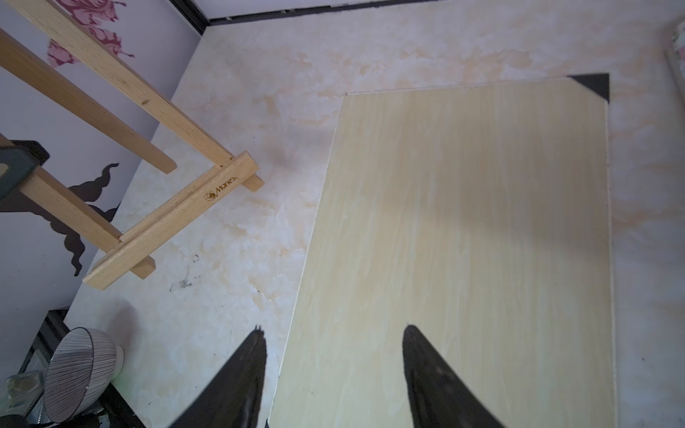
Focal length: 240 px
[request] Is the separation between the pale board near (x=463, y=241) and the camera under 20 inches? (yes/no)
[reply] yes
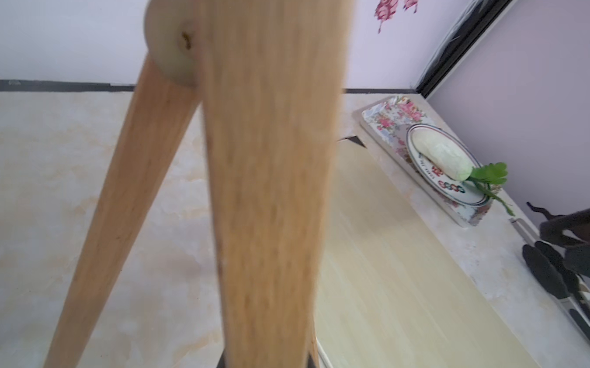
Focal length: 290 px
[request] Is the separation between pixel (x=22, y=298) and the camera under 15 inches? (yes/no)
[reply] yes
